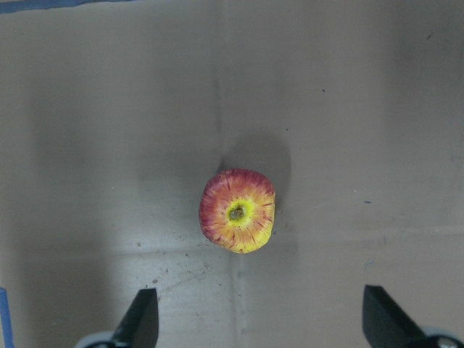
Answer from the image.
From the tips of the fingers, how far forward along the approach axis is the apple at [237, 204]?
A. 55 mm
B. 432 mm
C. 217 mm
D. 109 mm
D.
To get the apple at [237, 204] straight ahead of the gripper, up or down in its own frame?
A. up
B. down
A.
